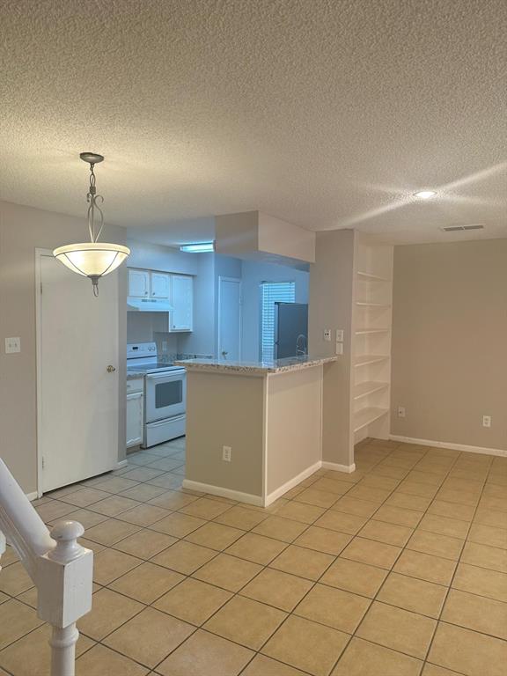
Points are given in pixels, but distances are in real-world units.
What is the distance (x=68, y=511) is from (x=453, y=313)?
4.29 metres

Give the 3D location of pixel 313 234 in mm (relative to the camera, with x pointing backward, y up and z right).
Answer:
(-4582, 987, 575)

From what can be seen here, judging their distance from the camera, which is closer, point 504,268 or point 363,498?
point 363,498

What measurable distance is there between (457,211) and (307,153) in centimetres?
185

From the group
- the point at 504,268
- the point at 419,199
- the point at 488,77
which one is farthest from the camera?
the point at 504,268

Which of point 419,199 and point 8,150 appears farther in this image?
point 419,199

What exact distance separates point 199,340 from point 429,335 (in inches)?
115

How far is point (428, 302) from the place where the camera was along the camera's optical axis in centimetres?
546

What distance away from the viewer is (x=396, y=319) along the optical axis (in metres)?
5.67

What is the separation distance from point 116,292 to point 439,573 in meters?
3.39

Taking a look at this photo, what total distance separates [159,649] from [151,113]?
2289 millimetres

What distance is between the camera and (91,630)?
87.6 inches

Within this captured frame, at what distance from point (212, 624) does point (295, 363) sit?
6.73 ft

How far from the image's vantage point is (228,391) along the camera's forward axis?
387 centimetres

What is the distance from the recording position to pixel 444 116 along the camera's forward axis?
198 cm

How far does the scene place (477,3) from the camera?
1261 mm

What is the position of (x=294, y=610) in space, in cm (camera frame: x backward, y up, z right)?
(-240, -136, 20)

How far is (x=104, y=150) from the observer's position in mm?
2406

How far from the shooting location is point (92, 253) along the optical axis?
8.14ft

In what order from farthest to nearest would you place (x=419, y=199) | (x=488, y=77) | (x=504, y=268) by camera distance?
1. (x=504, y=268)
2. (x=419, y=199)
3. (x=488, y=77)

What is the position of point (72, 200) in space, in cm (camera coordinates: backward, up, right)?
(-348, 100, -131)

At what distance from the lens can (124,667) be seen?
2.00m
